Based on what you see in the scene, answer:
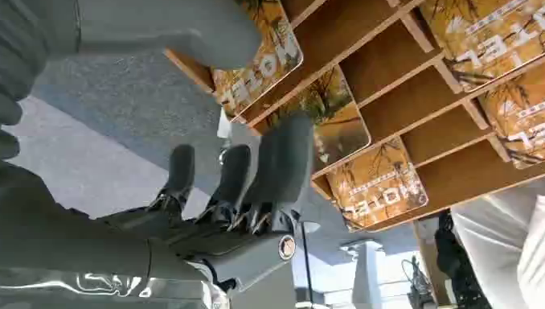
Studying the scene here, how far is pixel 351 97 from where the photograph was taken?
18.2 centimetres

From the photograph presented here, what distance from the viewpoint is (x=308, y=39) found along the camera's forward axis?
18.5 cm

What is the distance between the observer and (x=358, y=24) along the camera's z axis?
16.2cm

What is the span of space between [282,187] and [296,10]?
8.4cm

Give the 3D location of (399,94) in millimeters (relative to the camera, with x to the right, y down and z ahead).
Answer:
(69, -32, 190)

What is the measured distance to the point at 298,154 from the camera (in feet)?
0.44

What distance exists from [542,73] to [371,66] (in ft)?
0.25

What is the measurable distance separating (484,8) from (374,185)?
0.353 ft

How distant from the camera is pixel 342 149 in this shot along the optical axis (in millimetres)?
184

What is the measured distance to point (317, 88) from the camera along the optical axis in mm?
196

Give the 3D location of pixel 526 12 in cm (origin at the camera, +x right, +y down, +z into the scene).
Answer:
(9.5, -5.3, 13.3)

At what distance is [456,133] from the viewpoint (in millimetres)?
186

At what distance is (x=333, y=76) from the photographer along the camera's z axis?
0.625ft

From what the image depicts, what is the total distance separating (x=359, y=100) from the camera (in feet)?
0.59

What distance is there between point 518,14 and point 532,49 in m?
0.01

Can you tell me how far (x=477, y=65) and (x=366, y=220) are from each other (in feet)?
0.36

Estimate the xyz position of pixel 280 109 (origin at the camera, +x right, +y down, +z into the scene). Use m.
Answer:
(0.005, -0.026, 0.208)

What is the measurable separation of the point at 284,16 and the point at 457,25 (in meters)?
0.07
